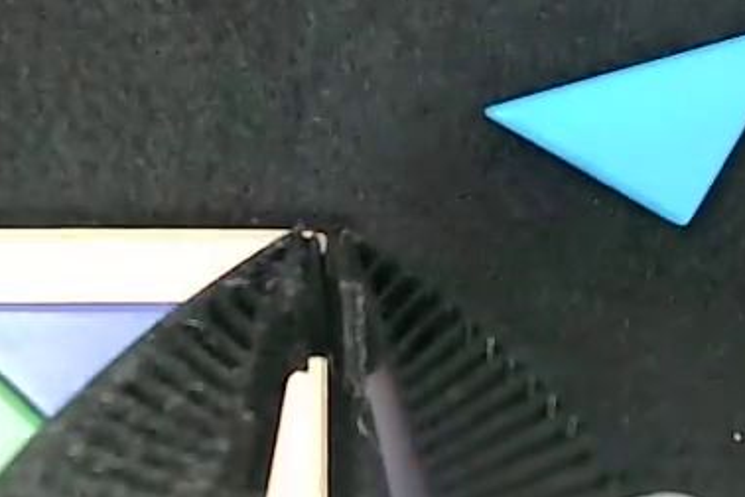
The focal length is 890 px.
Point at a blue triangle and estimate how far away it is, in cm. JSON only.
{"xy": [653, 125], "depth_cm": 13.7}
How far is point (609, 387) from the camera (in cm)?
14.6
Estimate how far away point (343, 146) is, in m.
0.143
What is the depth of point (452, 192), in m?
0.143
